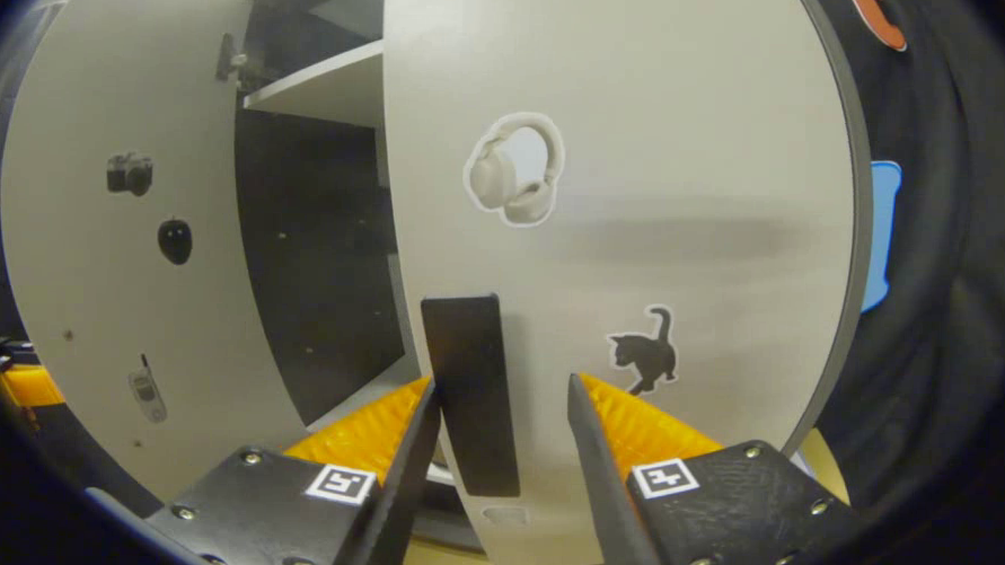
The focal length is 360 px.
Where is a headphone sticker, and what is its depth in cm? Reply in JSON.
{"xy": [521, 201], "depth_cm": 17.2}
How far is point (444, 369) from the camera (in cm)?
14.5
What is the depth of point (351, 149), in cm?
49.3
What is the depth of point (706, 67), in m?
0.138
